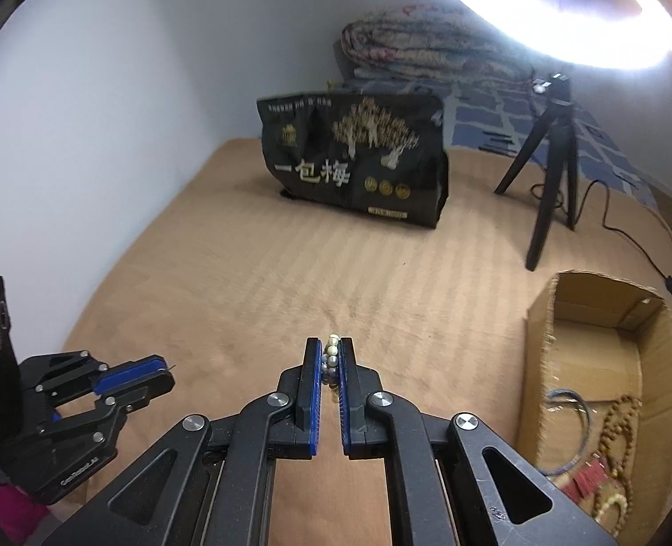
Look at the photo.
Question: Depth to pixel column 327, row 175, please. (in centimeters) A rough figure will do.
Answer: ~32 centimeters.

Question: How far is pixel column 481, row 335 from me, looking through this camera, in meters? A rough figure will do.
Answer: ~0.21 meters.

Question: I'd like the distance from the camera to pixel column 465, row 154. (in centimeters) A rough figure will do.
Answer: ~39 centimeters.

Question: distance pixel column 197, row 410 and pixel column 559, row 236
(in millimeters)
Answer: ~445 millimeters.

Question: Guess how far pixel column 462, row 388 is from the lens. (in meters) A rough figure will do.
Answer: ~0.18 meters.

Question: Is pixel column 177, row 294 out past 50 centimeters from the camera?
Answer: No.

